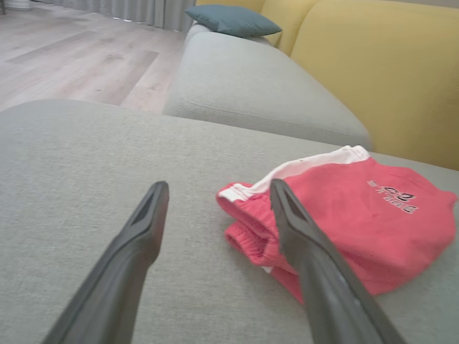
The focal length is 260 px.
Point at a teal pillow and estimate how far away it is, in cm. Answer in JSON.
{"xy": [230, 21], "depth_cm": 151.1}
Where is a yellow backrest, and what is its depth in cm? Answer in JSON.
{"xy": [407, 70], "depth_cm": 66.1}
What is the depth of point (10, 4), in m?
2.42
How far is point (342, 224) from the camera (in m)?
0.23
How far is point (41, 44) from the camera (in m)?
1.74
